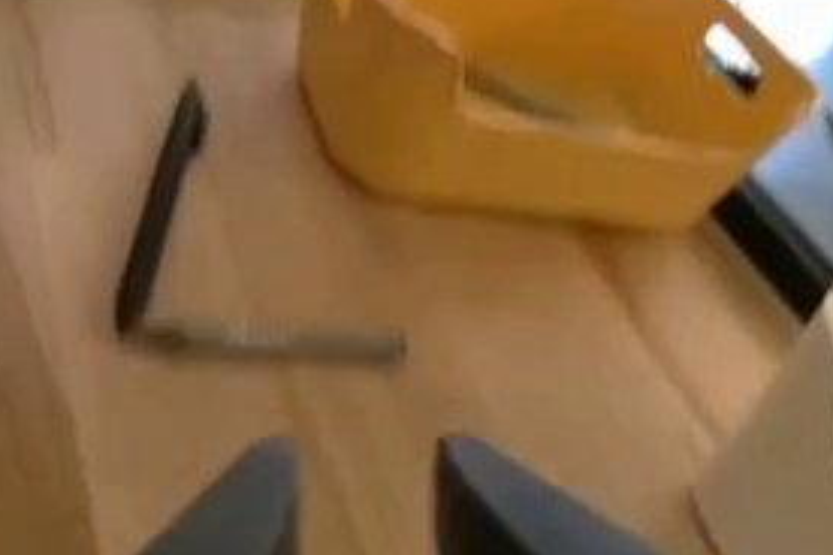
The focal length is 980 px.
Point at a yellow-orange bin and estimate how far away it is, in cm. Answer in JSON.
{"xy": [541, 79], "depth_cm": 49.2}
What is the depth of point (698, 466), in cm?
33.3
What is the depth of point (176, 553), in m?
0.07
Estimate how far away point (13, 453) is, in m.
0.25
